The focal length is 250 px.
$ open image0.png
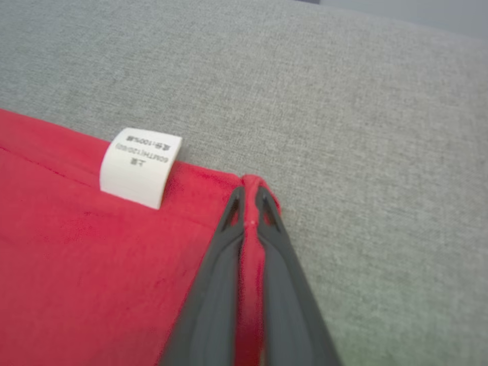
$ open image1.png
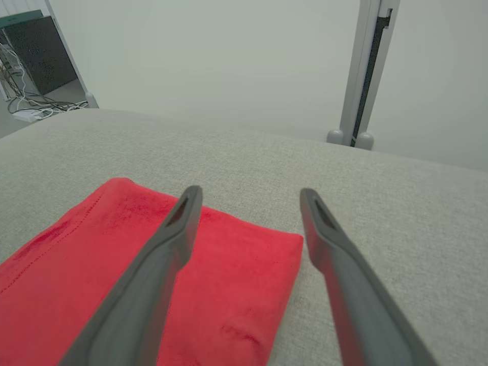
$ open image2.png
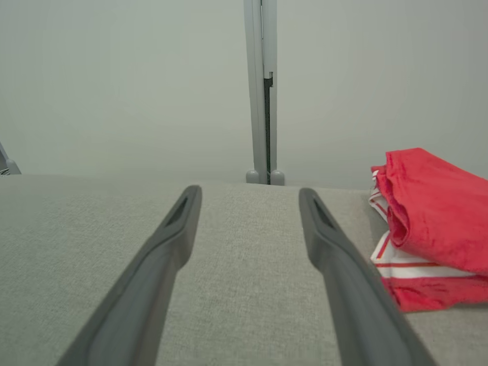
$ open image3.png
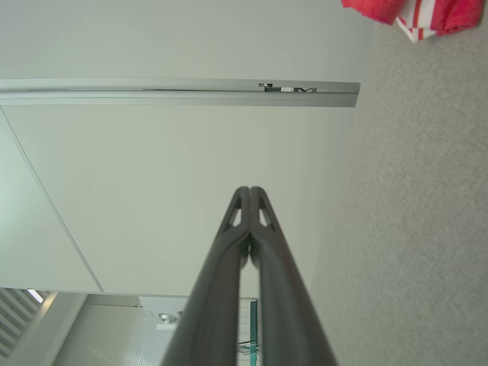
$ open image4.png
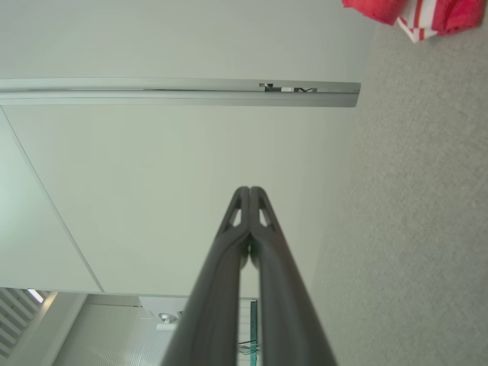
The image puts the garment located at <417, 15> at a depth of 17 cm.
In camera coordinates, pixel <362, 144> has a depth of 33 cm.
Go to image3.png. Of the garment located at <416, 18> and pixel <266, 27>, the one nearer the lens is the garment located at <416, 18>.
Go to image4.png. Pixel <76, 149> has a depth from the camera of 81 cm.
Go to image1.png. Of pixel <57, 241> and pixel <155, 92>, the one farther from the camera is pixel <155, 92>.
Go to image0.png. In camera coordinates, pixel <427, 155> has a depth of 11 cm.
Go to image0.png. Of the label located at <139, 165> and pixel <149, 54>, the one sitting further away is pixel <149, 54>.
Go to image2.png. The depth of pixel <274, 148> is 69 cm.
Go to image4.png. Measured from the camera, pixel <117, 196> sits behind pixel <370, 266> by 62 cm.
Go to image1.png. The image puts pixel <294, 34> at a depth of 55 cm.
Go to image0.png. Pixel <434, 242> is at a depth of 10 cm.
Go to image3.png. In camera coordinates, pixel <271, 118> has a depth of 71 cm.
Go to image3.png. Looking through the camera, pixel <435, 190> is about 19 cm away.
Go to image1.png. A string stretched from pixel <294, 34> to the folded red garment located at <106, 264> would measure 58 cm.
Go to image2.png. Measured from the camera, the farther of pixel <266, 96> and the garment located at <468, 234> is pixel <266, 96>.
